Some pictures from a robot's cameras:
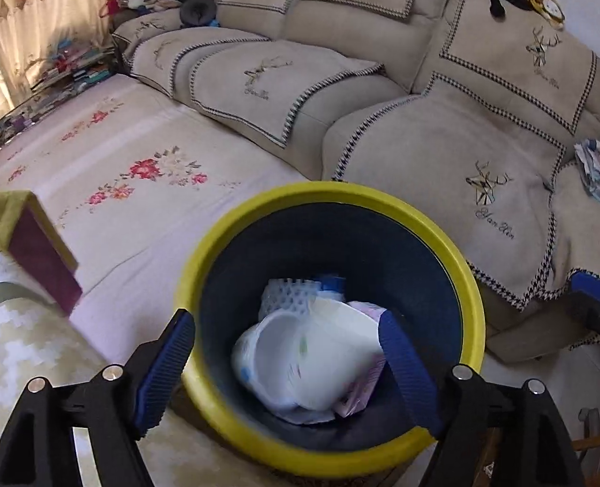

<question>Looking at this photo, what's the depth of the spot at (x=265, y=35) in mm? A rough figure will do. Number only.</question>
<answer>1252</answer>
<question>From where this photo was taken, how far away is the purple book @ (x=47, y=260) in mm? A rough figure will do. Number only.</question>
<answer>311</answer>
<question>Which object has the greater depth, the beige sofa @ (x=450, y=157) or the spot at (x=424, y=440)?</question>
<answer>beige sofa @ (x=450, y=157)</answer>
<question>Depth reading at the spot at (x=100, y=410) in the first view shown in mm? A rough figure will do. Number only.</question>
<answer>51</answer>
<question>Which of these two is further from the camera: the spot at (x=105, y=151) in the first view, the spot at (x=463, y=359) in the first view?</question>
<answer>spot at (x=105, y=151) in the first view</answer>
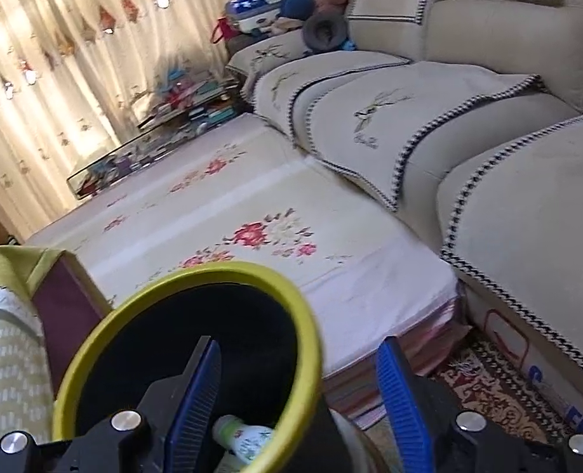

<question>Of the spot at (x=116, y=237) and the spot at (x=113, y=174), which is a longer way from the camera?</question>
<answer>spot at (x=113, y=174)</answer>
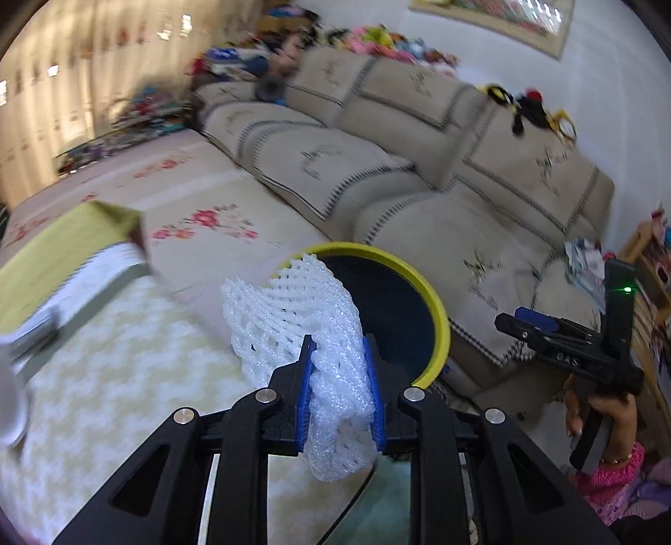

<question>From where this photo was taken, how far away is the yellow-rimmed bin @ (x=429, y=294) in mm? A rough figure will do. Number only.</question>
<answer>354</answer>
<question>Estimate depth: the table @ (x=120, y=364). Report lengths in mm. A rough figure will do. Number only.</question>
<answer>160</answer>
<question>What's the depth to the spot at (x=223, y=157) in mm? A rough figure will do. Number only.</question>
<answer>1475</answer>
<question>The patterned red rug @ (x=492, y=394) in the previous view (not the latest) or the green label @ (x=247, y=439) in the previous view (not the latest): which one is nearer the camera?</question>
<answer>green label</answer>
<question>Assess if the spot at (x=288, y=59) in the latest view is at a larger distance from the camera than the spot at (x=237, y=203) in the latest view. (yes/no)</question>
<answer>yes</answer>
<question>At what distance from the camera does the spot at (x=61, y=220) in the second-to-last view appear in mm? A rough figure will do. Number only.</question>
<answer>2285</answer>
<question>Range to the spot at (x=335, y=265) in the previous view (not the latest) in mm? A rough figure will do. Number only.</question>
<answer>994</answer>
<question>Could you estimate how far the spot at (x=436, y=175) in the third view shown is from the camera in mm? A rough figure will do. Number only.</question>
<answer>1185</answer>
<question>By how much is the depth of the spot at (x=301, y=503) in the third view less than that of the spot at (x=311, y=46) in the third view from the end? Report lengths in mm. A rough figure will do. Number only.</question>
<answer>927</answer>
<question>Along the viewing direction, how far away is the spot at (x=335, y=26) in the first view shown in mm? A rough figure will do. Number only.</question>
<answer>1006</answer>
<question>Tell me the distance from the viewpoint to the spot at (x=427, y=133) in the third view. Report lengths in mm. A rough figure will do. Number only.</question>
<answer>1146</answer>
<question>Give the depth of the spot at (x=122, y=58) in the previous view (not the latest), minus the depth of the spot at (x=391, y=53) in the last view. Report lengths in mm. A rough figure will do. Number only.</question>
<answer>1168</answer>
